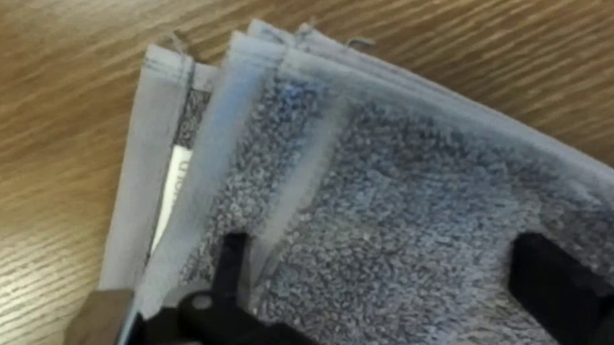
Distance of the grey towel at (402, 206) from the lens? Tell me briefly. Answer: Seen from the camera, the grey towel at (402, 206) lies at a depth of 15.9 centimeters.
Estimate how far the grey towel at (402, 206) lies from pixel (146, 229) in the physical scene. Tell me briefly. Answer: Pixel (146, 229) and the grey towel at (402, 206) are 8.6 centimeters apart.
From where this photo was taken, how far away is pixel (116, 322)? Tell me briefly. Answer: Measured from the camera, pixel (116, 322) is 10.2 centimeters away.
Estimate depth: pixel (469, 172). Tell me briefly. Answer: From the lens, pixel (469, 172) is about 15.6 centimeters away.
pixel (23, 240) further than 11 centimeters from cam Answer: yep
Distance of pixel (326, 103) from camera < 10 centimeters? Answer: nope
